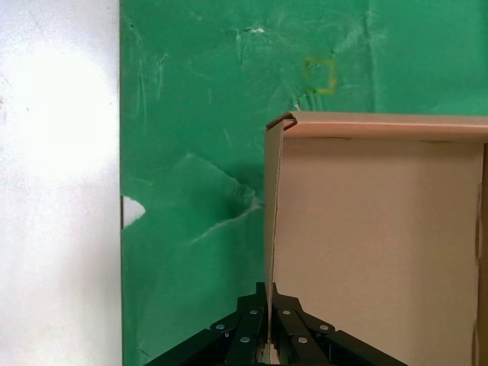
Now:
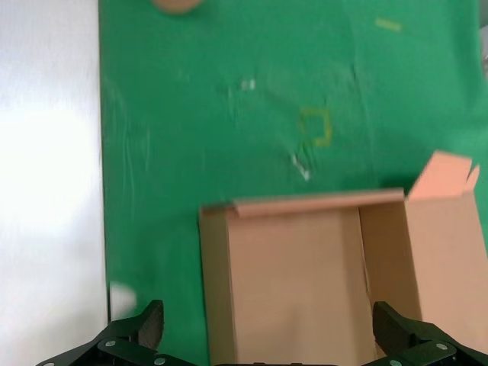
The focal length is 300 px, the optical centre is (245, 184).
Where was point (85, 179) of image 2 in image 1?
[104, 103]
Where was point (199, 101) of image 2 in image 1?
[209, 41]
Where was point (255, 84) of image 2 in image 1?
[264, 30]
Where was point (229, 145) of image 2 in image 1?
[234, 85]
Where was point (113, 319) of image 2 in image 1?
[125, 224]
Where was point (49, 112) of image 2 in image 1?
[74, 41]
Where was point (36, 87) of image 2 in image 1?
[64, 18]
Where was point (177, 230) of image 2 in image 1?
[183, 156]
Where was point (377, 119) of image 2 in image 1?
[384, 73]
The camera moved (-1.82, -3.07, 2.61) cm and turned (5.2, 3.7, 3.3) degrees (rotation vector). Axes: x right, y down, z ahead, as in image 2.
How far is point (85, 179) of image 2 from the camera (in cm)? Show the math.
In image 1: (104, 103)
Lens distortion: small
Without the rotation = (104, 103) rotated by (-5.2, -3.7, -3.3) degrees = (79, 138)
Disparity in y = 138 - 179 = -41 px
Pixels from centre = 138 - 184 = -46 px
Depth = (focal length * move down - pixels from centre * move ahead) / disparity = (300 * (-3.07) - (-46) * 2.61) / (-41) = (-921 - (-120.06)) / (-41) = -800.94 / (-41) = 19.5 cm
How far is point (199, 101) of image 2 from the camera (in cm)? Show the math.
In image 1: (209, 41)
Lens distortion: small
Without the rotation = (209, 41) rotated by (-5.2, -3.7, -3.3) degrees = (184, 75)
Disparity in y = 75 - 101 = -26 px
Pixels from centre = 75 - 184 = -109 px
Depth = (focal length * move down - pixels from centre * move ahead) / disparity = (300 * (-3.07) - (-109) * 2.61) / (-26) = (-921 - (-284.49)) / (-26) = -636.51 / (-26) = 24.5 cm
